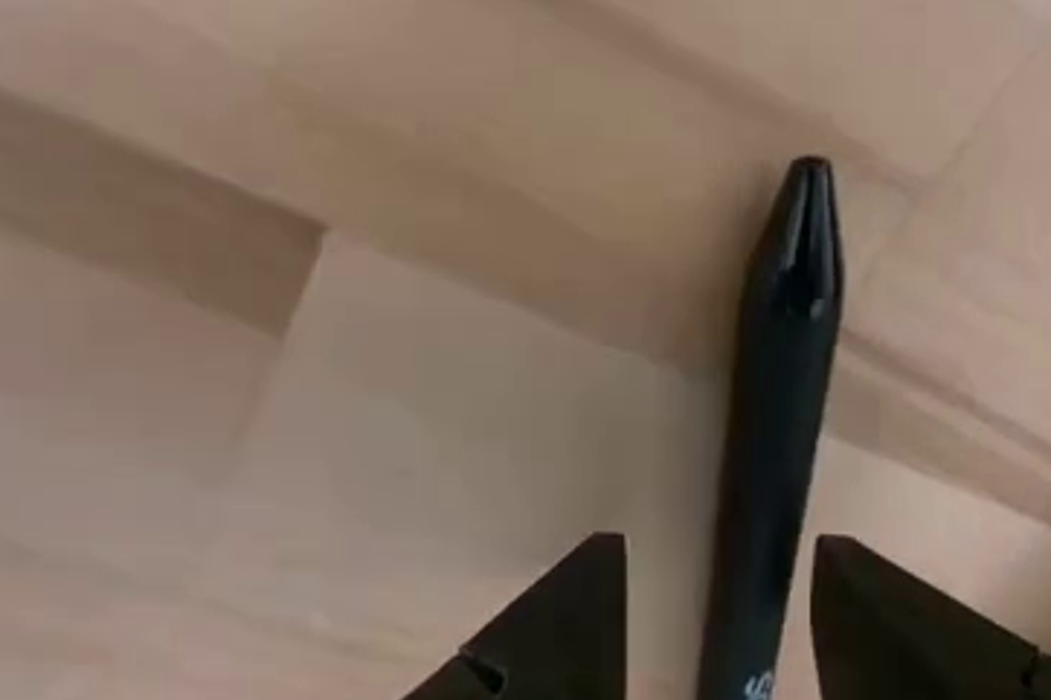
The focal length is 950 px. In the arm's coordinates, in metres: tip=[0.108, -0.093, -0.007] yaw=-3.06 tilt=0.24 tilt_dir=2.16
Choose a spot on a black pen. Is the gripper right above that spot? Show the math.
Black pen: pixel (785, 306)
Where the gripper would land: (728, 566)
Error right in the image ~ 0.004 m
Error up in the image ~ 0.034 m
Image right, in the arm's axes = (cos(yaw), sin(yaw)) = (cos(-3.06), sin(-3.06)) = (-0.997, -0.082)
Image up, in the arm's axes = (-sin(yaw), cos(yaw)) = (0.082, -0.997)
Move = error right * image right + error up * image up = 0.004 * (-0.997, -0.082) + 0.034 * (0.082, -0.997) = (-0.001, -0.034) m
New position = tip + move = (0.108, -0.093) + (-0.001, -0.034) = (0.107, -0.127) m
Length of the move = sqrt((-0.001)**2 + (-0.034)**2) = 0.034 m
Lined up (within 0.02 m)? 0.034 >= 0.02, so no
